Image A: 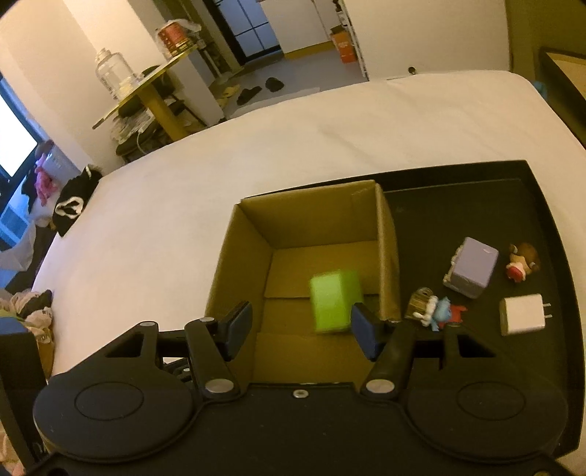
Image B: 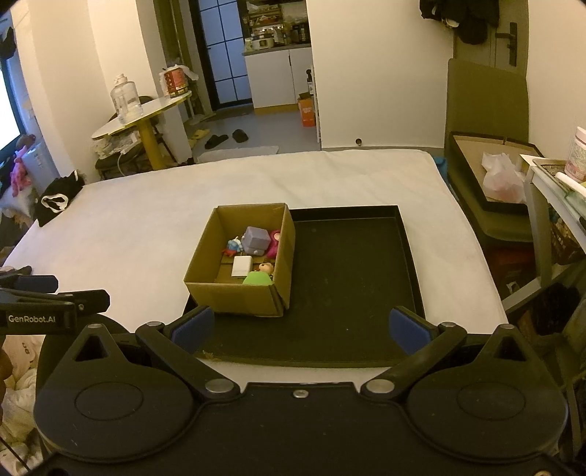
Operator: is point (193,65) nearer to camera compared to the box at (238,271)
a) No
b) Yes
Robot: a
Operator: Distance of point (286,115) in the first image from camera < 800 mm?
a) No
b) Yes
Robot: b
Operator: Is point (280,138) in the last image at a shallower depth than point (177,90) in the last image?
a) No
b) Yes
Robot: a
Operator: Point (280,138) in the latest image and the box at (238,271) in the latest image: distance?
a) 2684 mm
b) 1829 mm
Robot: b
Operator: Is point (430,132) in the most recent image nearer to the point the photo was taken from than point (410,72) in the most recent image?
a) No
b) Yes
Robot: a
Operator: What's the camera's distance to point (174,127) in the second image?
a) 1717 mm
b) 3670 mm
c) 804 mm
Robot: a
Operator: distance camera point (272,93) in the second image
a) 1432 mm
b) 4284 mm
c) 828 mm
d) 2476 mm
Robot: d
